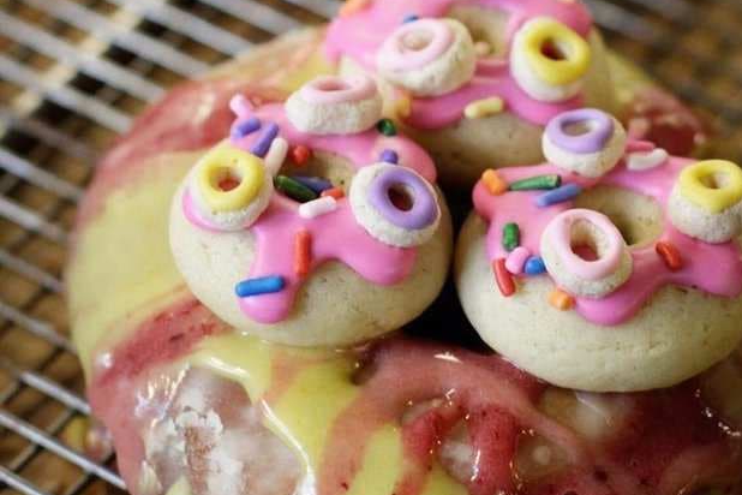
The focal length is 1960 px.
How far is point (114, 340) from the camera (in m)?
0.255
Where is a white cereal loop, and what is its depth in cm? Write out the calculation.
Pixel: (335, 105)
Edges: (286, 111), (381, 100)
Size in pixels = √((381 - 286)² + (111 - 100)²) = 96 px
Physical size ≈ 1.2 cm
Depth = focal length × physical size / size in pixels = 1960 × 1.2 / 96 = 24.5 cm
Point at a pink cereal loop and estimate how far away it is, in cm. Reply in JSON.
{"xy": [574, 258], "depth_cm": 22.4}
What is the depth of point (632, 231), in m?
0.237
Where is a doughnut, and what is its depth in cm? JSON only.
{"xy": [611, 268], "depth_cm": 22.4}
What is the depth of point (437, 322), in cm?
24.9
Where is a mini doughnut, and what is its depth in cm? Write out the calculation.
Pixel: (428, 57)
Edges: (377, 61), (474, 52)
Size in pixels = √((474 - 377)² + (61 - 52)²) = 97 px
Physical size ≈ 1.2 cm
Depth = focal length × physical size / size in pixels = 1960 × 1.2 / 97 = 24.2 cm
